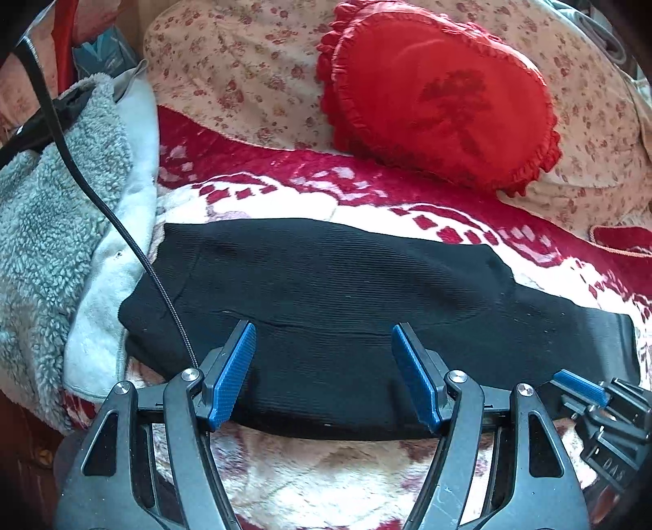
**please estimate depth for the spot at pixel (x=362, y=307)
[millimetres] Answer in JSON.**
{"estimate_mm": 159}

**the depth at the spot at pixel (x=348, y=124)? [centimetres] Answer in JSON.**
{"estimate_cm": 32.5}

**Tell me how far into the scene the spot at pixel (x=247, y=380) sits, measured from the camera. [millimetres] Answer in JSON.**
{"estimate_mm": 121}

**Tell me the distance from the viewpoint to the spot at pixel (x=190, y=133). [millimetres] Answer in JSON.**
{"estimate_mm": 317}

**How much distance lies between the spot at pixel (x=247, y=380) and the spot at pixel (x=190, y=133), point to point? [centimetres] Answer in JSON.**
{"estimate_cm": 37.7}

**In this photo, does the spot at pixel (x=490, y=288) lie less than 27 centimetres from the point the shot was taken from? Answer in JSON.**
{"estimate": true}

